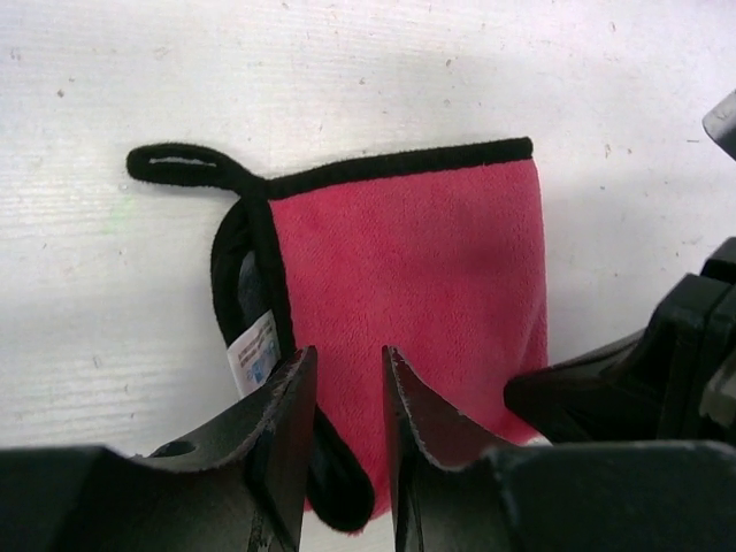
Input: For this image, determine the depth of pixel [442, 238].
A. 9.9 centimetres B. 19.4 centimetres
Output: B
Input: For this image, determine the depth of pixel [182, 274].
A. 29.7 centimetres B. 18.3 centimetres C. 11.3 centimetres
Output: B
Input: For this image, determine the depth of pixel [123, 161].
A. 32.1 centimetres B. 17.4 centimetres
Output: B
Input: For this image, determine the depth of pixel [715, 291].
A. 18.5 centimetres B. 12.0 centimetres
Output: B
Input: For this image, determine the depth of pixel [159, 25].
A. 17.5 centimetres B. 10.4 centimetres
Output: A
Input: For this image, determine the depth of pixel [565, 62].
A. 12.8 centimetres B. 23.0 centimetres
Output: B
